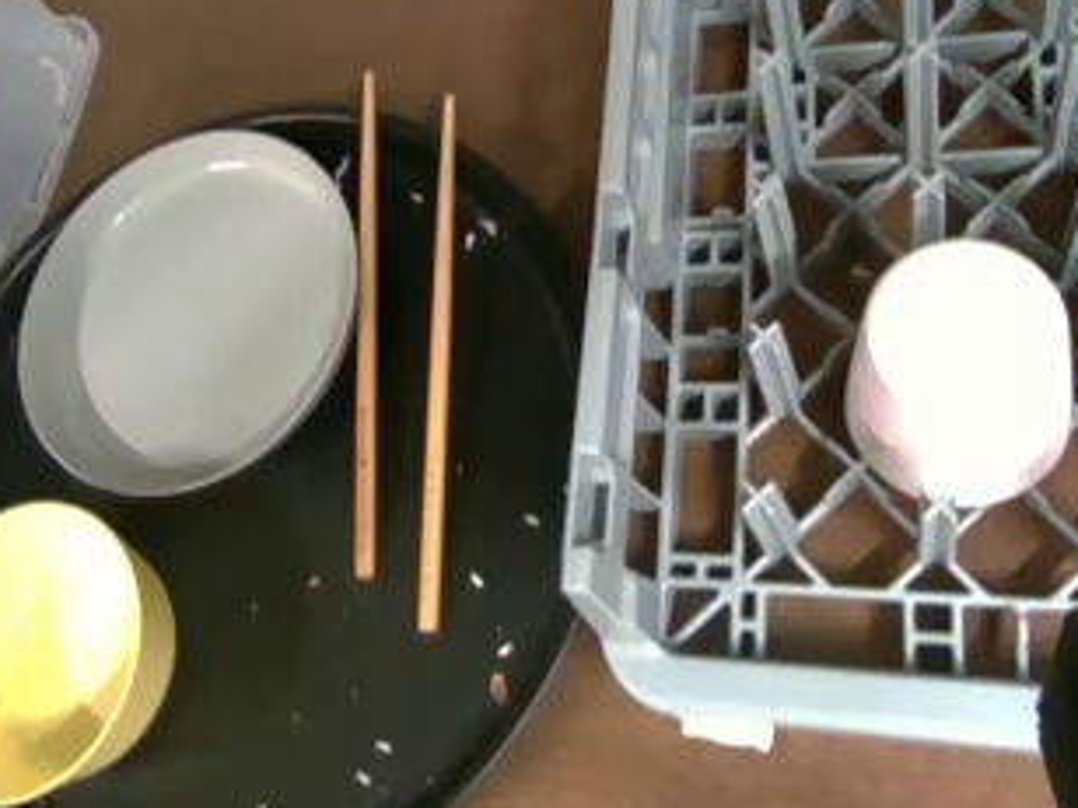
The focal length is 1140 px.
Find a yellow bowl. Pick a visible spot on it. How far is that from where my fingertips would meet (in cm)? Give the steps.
Where the fingertips would meet: pixel (498, 659), depth: about 9.5 cm
Yellow bowl: pixel (57, 596), depth: about 50.2 cm
Ahead = object depth - fingertip depth = 50.2 - 9.5 = 40.7 cm
Right of the fingertips: about -19.6 cm
Down from the fingertips: about 12.2 cm
Total distance = sqrt(ahead^2 + right^2 + down^2) = sqrt(40.7^2 + (-19.6)^2 + 12.2^2) = 46.8 cm
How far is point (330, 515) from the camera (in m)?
0.497
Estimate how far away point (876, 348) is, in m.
0.347
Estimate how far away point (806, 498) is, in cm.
43.1
